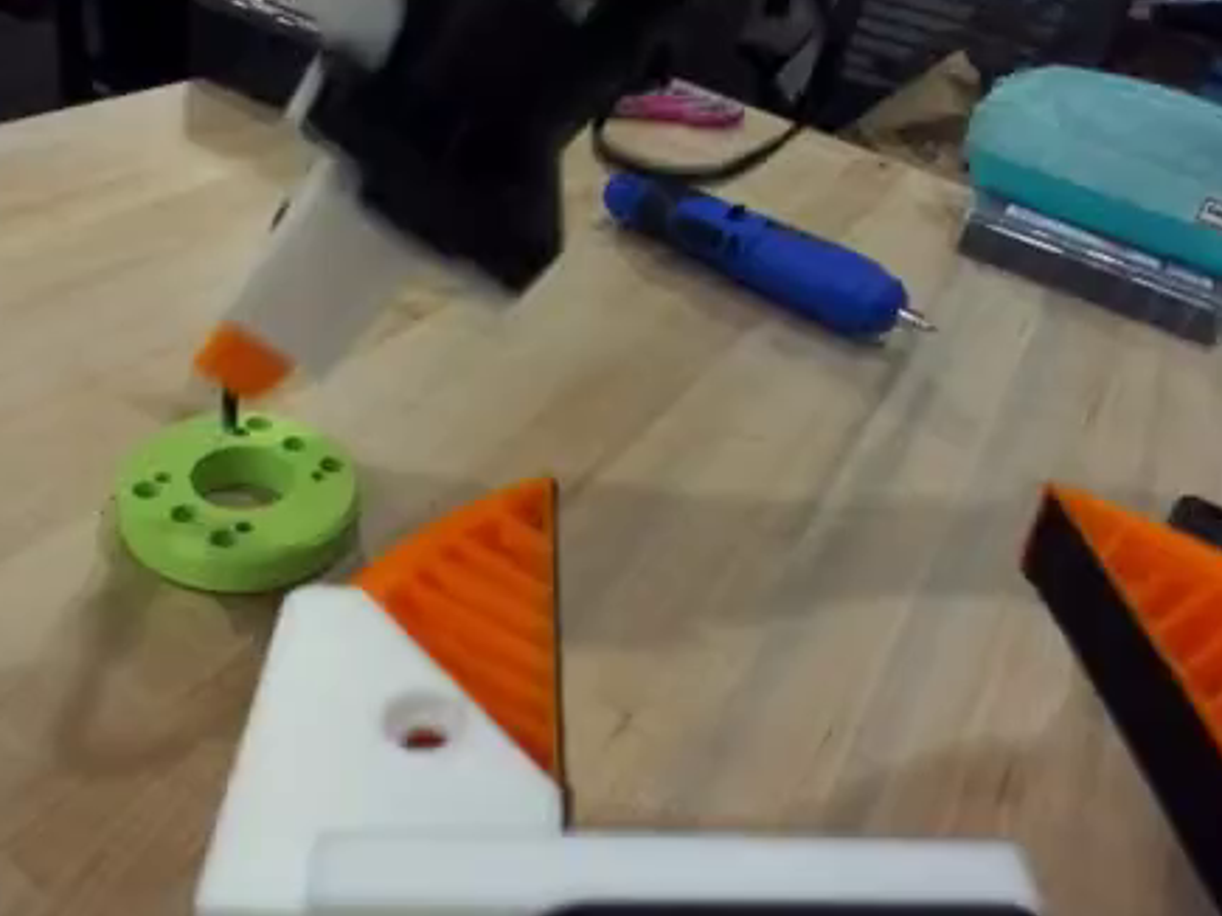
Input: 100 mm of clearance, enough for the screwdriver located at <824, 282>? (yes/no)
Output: Yes
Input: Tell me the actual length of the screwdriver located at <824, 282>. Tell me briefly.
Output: I'd put the screwdriver located at <824, 282> at 225 mm.
